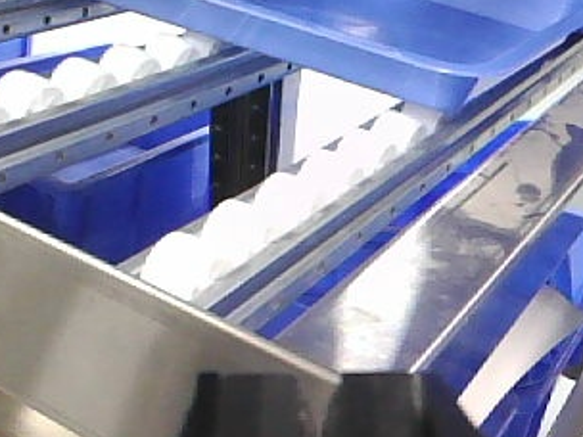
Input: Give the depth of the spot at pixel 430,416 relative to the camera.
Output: about 0.102 m
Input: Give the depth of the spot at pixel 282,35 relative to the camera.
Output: about 0.504 m
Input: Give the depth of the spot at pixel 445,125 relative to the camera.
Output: about 0.506 m
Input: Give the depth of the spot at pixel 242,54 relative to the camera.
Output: about 0.581 m
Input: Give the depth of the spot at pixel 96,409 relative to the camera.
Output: about 0.315 m
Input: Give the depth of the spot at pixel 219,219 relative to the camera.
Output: about 0.371 m
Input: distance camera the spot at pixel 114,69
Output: about 0.502 m
